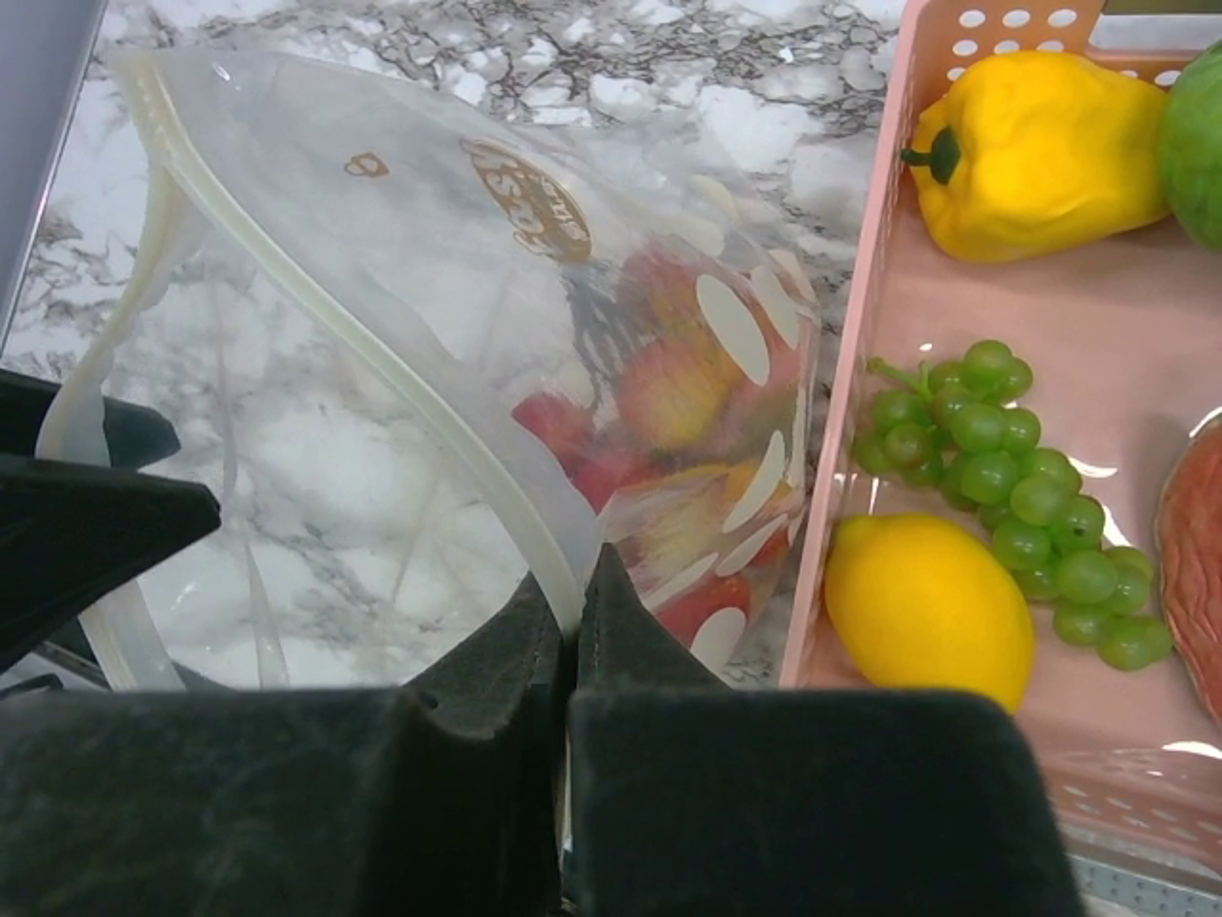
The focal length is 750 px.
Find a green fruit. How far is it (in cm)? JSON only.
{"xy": [1190, 138], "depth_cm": 23.6}
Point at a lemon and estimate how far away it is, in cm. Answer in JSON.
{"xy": [927, 612], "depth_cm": 26.2}
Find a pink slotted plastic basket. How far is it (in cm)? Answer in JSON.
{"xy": [1114, 319], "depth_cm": 30.7}
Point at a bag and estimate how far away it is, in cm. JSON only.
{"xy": [354, 390], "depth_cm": 41.8}
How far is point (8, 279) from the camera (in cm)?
53.1
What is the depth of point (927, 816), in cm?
3.0
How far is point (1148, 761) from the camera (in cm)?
29.0
